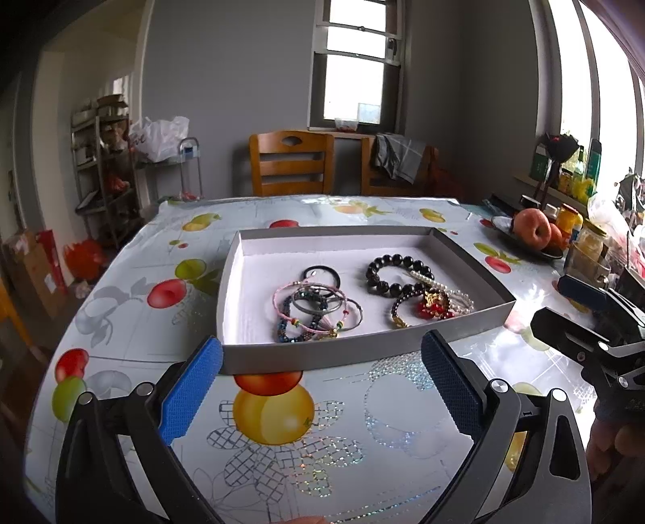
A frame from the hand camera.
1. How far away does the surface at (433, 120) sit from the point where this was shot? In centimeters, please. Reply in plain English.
Roughly 114.8 cm from the viewpoint.
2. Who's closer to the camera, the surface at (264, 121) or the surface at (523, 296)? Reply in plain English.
That would be the surface at (523, 296).
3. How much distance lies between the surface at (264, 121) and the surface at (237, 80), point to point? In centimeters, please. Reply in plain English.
Best guess: 27.0 cm.
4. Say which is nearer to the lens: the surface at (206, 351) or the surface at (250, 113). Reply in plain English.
The surface at (206, 351), I think.
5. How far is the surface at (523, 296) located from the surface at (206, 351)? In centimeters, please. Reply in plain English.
My estimate is 38.7 cm.
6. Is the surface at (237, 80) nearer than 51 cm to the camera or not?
No.
